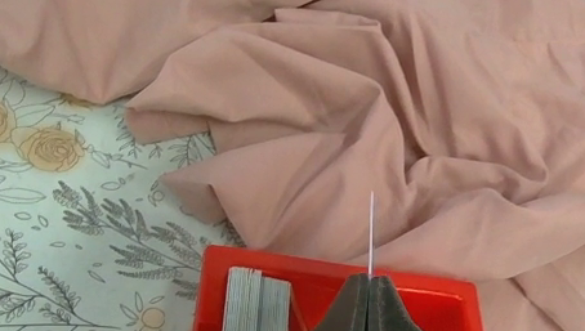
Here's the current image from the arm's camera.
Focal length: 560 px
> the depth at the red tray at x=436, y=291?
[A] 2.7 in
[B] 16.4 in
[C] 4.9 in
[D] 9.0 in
[D]
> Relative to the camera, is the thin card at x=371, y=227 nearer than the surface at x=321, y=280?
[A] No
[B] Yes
[A]
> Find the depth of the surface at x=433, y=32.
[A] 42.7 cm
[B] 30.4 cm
[B]
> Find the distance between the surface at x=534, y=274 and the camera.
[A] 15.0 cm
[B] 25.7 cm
[B]
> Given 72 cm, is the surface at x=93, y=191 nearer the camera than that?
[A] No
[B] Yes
[B]
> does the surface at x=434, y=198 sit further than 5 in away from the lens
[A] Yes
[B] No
[A]
